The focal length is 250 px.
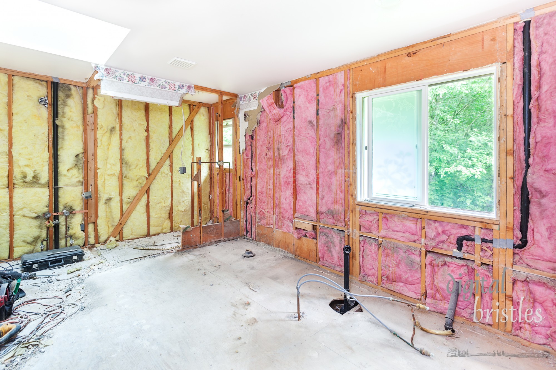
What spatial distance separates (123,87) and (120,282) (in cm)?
256

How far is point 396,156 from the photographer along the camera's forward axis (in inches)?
109

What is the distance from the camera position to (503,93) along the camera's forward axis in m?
2.04

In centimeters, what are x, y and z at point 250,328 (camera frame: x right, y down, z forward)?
(-24, 124, 217)

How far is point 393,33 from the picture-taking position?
2355 millimetres

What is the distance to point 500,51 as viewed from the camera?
2053 mm

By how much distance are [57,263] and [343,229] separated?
3850 millimetres

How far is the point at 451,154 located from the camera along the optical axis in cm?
239

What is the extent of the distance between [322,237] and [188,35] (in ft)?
9.17

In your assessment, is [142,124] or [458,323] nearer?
[458,323]

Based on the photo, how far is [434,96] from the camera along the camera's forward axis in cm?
249

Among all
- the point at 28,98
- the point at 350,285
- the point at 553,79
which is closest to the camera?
the point at 553,79

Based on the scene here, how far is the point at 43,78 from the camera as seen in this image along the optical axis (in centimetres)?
363

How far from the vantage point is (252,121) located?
4473mm

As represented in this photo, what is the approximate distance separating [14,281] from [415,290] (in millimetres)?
3976

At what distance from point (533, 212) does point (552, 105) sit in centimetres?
82

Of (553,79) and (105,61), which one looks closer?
(553,79)

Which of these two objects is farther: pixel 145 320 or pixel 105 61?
pixel 105 61

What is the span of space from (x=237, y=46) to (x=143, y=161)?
3.05 meters

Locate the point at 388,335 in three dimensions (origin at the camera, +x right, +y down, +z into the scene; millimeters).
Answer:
(919, 1250, 2090)

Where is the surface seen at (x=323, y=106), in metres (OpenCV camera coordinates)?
(0.60, -1.03, 3.32)

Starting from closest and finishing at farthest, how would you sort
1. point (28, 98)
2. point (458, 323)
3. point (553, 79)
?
point (553, 79) → point (458, 323) → point (28, 98)

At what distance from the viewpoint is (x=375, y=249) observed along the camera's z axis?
287 cm
